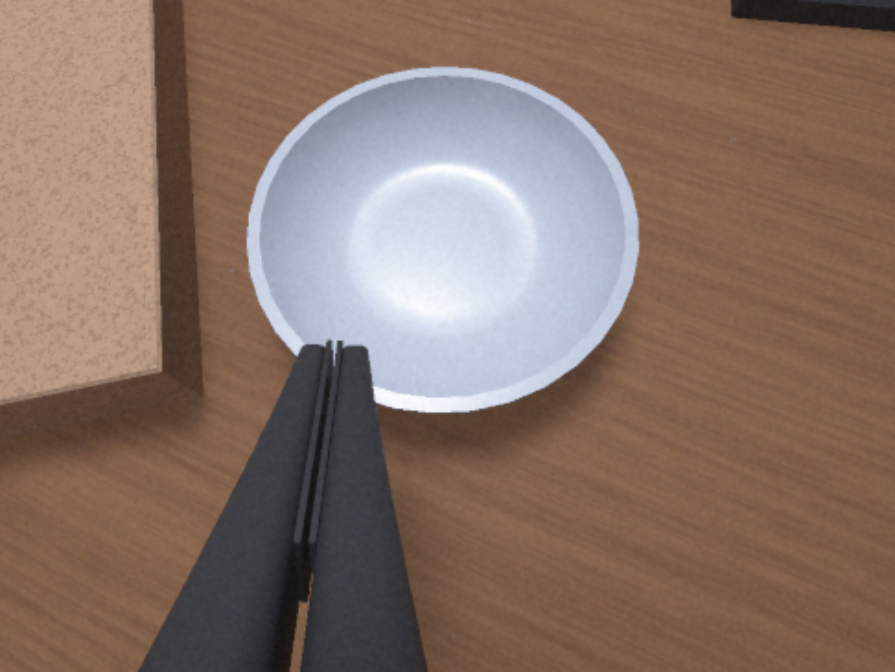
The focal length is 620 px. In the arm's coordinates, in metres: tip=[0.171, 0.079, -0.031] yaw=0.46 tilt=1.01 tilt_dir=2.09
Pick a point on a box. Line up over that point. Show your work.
Box: at (2, 162)
Where the gripper would land, going straight down: (367, 418)
Gap right in the picture ≈ -0.090 m
Gap up in the picture ≈ 0.057 m
Picture right, in the arm's axes = (cos(yaw), sin(yaw)) = (cos(0.46), sin(0.46)) = (0.896, 0.444)
Picture up, in the arm's axes = (-sin(yaw), cos(yaw)) = (-0.444, 0.896)
Move = gap right * picture right + gap up * picture up = -0.090 * (0.896, 0.444) + 0.057 * (-0.444, 0.896) = (-0.106, 0.011) m
Target = tip + move = (0.171, 0.079) + (-0.106, 0.011) = (0.065, 0.090) m
Length of the move = sqrt((-0.106)^2 + 0.011^2) = 0.107 m
Lined up to begin with (within 0.02 m)? 0.107 >= 0.02, so no
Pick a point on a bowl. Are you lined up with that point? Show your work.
Bowl: at (444, 236)
Where the gripper would land, going straight down: (367, 418)
Gap right in the picture ≈ 0.019 m
Gap up in the picture ≈ 0.045 m
Picture right, in the arm's axes = (cos(yaw), sin(yaw)) = (cos(0.46), sin(0.46)) = (0.896, 0.444)
Picture up, in the arm's axes = (-sin(yaw), cos(yaw)) = (-0.444, 0.896)
Move = gap right * picture right + gap up * picture up = 0.019 * (0.896, 0.444) + 0.045 * (-0.444, 0.896) = (-0.003, 0.049) m
Target = tip + move = (0.171, 0.079) + (-0.003, 0.049) = (0.168, 0.128) m
Length of the move = sqrt((-0.003)^2 + 0.049^2) = 0.049 m
Lined up (within 0.02 m)? 0.049 >= 0.02, so no
